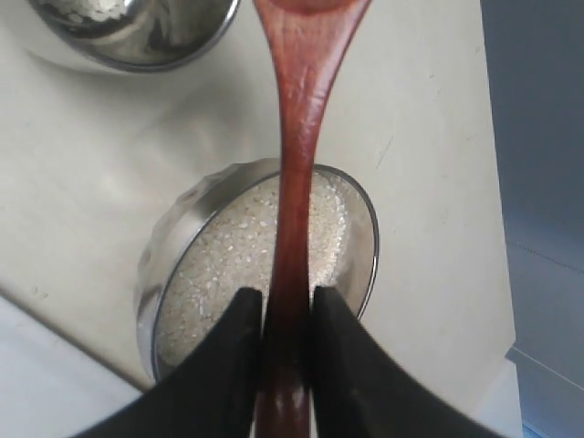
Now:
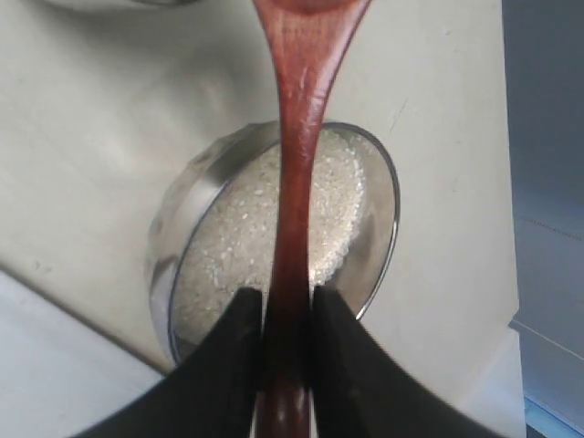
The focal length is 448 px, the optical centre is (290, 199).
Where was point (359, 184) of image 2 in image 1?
[341, 219]
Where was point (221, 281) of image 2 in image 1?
[206, 309]
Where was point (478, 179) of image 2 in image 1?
[467, 212]
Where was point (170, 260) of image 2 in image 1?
[155, 289]
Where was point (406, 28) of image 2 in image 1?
[390, 72]
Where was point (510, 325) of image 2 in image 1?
[507, 356]
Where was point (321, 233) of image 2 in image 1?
hidden
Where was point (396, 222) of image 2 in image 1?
[376, 256]
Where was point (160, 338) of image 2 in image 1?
[144, 362]
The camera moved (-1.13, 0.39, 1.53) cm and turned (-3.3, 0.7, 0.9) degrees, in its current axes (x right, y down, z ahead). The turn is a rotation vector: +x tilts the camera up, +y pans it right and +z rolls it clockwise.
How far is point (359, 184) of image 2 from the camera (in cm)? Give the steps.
Match in image 1: (341, 219)
Lens distortion: small
With the camera's turn undone = (341, 219) rotated by (3.3, -0.7, -0.9) degrees = (336, 192)
Parallax in x = 336 - 359 = -23 px
Pixels from centre = 336 - 290 = 46 px
Depth = (focal length · move right - pixels from centre · move ahead) / parallax = (448 · (-1.13) - 46 · 1.53) / (-23) = (-506.24 - 70.38) / (-23) = -576.62 / (-23) = 25.1 cm
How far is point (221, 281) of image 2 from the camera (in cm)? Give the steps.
Match in image 1: (206, 309)
Lens distortion: small
With the camera's turn undone = (206, 309) rotated by (3.3, -0.7, -0.9) degrees = (203, 284)
Parallax in x = 203 - 221 = -18 px
Pixels from centre = 203 - 290 = -87 px
Depth = (focal length · move right - pixels from centre · move ahead) / parallax = (448 · (-1.13) - (-87) · 1.53) / (-18) = (-506.24 - (-133.11)) / (-18) = -373.13 / (-18) = 20.7 cm
